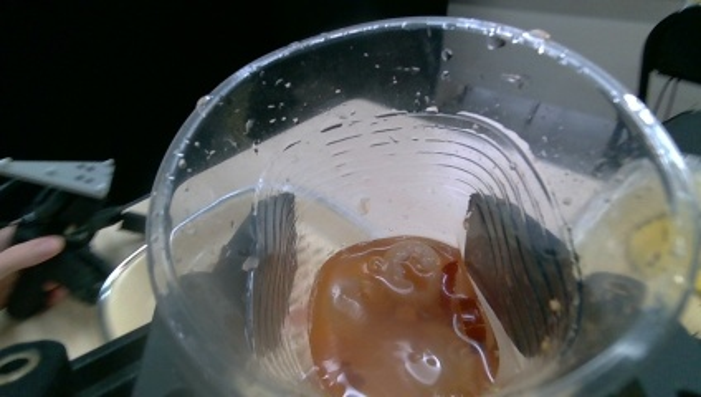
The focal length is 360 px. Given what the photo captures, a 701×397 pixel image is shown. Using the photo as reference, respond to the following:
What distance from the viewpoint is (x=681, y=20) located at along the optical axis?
700 mm

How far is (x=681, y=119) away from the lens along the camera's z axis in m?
1.016

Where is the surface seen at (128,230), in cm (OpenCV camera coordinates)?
(-24.9, 3.7, 40.1)

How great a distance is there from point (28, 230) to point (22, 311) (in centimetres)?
11.1

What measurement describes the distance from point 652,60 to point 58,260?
42.19 inches

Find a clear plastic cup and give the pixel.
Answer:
[414,224]

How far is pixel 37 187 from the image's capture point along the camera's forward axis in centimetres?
29.1

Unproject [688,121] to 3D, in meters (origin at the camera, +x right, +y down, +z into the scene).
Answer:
(0.957, -0.216, 1.010)

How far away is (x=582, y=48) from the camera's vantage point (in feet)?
4.140

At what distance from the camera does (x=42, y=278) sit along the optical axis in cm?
31.1

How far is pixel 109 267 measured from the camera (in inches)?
12.82

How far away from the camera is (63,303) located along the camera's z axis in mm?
370

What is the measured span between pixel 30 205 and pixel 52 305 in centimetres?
13.3

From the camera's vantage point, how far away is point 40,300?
343 millimetres

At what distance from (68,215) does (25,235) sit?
0.103 ft
